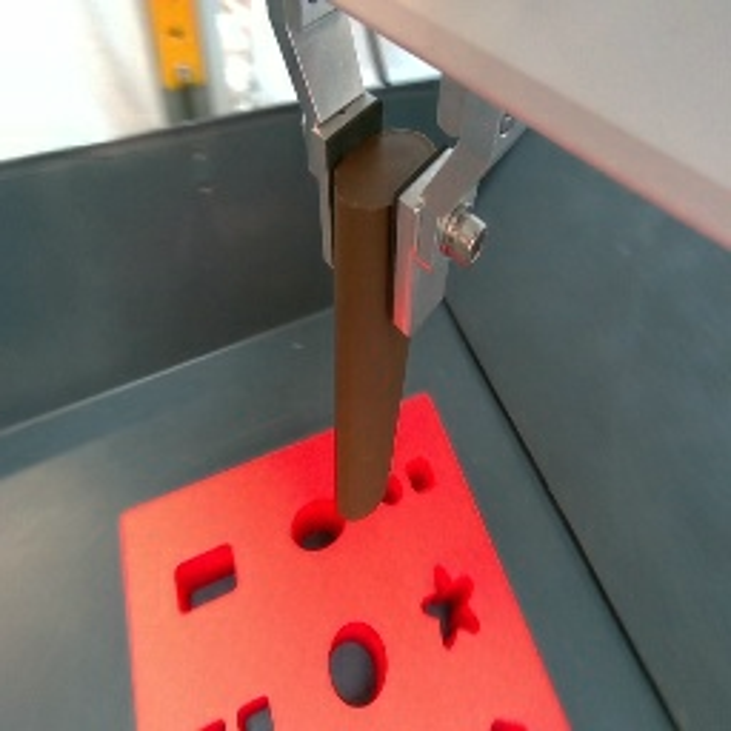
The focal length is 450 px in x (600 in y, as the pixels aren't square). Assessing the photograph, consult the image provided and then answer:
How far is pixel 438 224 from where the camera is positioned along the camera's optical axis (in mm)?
118

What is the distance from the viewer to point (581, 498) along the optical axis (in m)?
0.362

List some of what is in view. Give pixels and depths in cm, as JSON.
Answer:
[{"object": "peg", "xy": [358, 372], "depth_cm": 16.0}]

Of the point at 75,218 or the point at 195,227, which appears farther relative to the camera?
the point at 195,227

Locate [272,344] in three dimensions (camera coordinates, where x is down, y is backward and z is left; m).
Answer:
(-0.015, -0.420, 0.080)

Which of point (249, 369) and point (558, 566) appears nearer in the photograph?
point (558, 566)

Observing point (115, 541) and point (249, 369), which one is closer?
point (115, 541)

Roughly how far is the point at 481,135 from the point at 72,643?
0.340m

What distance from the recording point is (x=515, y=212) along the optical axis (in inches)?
16.73

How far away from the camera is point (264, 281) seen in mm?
400

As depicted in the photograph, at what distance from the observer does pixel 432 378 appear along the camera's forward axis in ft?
1.390

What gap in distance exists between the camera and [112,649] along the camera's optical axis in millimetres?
295

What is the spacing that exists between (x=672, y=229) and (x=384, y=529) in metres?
0.282

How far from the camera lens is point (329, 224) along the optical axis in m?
0.139

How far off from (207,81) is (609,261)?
0.346 meters

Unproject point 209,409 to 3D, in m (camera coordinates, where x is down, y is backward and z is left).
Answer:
(0.029, -0.383, 0.127)

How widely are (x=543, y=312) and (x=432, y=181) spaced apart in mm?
320

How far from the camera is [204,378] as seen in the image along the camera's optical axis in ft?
1.296
